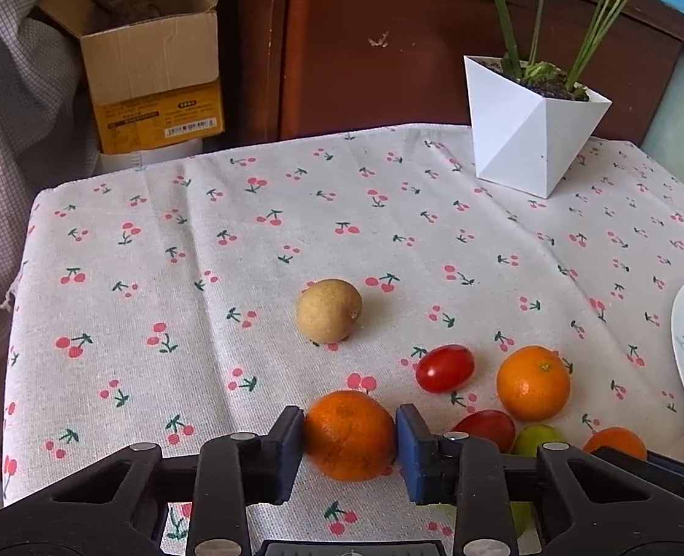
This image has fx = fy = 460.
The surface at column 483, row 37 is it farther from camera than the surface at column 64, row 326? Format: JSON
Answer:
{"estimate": true}
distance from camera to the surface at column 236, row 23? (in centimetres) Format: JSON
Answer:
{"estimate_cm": 37.9}
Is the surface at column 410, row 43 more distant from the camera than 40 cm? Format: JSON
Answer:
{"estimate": false}
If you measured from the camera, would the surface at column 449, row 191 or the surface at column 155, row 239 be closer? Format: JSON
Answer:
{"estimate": "surface at column 155, row 239"}
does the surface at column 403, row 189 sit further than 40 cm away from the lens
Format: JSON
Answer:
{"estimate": false}
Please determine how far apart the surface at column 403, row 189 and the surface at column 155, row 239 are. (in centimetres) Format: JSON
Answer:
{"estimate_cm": 16.1}
